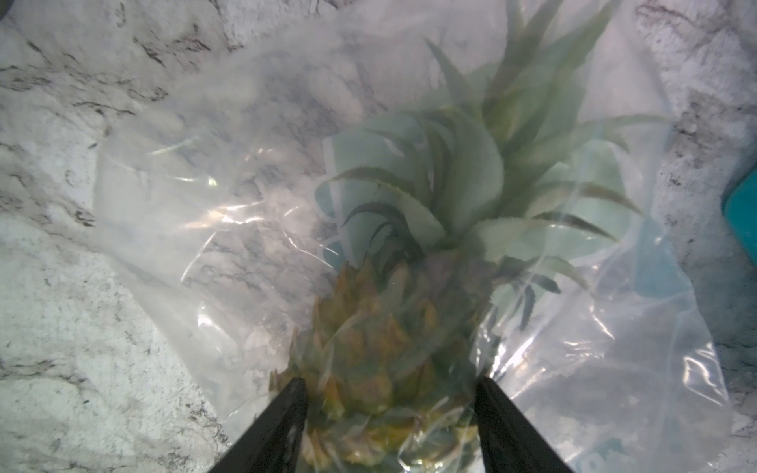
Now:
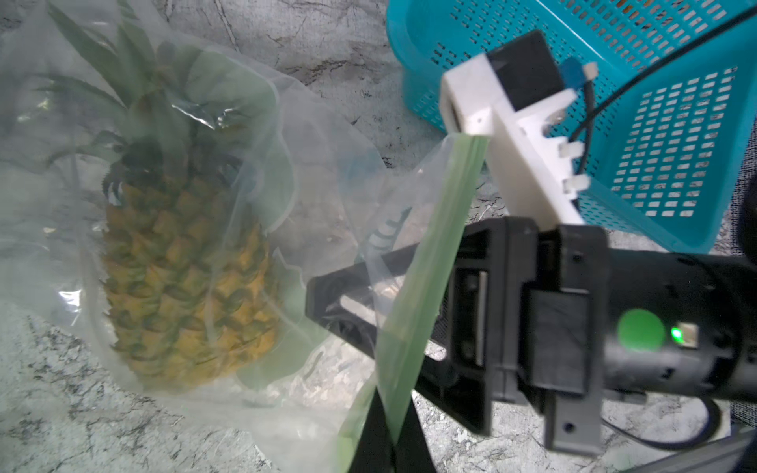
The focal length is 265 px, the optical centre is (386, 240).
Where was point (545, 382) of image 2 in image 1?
moved
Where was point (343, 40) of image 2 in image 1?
[684, 86]
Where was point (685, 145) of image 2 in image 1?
out of view
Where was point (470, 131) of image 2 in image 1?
moved
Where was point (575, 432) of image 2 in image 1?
moved
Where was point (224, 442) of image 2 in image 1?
out of view
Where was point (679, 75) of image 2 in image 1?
out of view
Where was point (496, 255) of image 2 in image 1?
moved
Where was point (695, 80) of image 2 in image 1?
out of view
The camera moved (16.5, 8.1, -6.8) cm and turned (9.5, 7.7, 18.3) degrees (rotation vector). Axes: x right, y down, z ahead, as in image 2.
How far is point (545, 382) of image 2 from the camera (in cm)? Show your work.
Match in image 1: it moved, so can't triangulate
Depth: about 7.8 cm
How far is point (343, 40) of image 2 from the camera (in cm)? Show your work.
Match in image 1: (684, 86)
Lens distortion: small, but non-square pixels can throw off triangulation
Depth: about 26.1 cm
